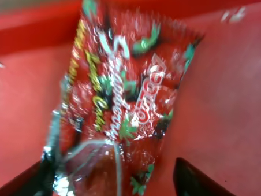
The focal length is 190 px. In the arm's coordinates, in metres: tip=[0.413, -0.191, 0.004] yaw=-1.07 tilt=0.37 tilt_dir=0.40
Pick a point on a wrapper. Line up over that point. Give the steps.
Wrapper: pixel (120, 95)
Going straight down, the gripper lands at: (112, 164)
Gap right in the picture ≈ 0.003 m
Gap up in the picture ≈ 0.036 m
Picture right, in the arm's axes = (cos(yaw), sin(yaw)) = (cos(-1.07), sin(-1.07)) = (0.480, -0.877)
Picture up, in the arm's axes = (-sin(yaw), cos(yaw)) = (0.877, 0.480)
Move = gap right * picture right + gap up * picture up = 0.003 * (0.480, -0.877) + 0.036 * (0.877, 0.480) = (0.033, 0.015) m
Target = tip + move = (0.413, -0.191) + (0.033, 0.015) = (0.446, -0.176) m
Length of the move = sqrt(0.033^2 + 0.015^2) = 0.036 m
Lined up to begin with (within 0.02 m)? 0.036 >= 0.02, so no
